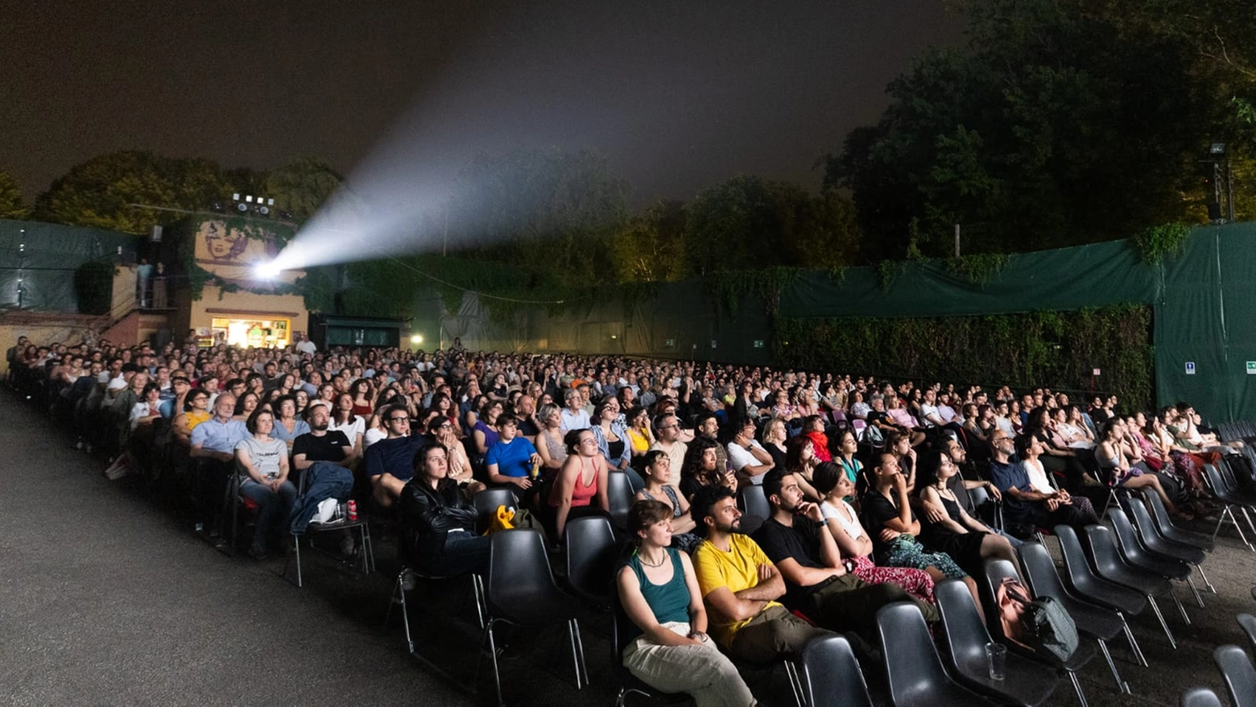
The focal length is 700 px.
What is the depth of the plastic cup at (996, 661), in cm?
274.4
